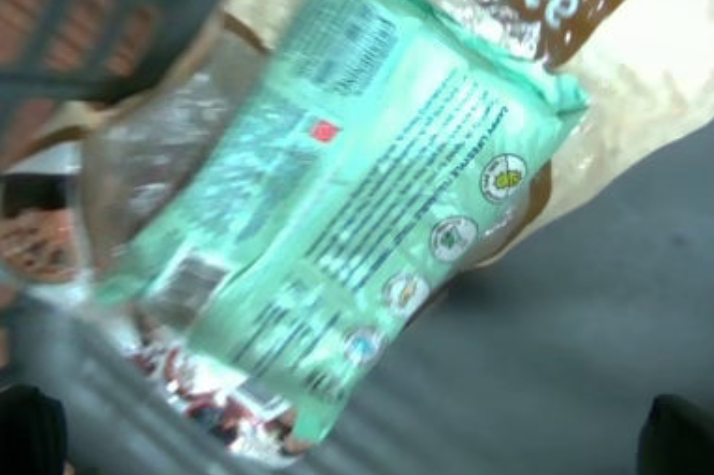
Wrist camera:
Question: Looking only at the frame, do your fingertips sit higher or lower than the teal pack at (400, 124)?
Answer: Lower

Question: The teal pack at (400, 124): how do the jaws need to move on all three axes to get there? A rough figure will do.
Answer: Right by 1cm, up by 3cm, forward by 7cm

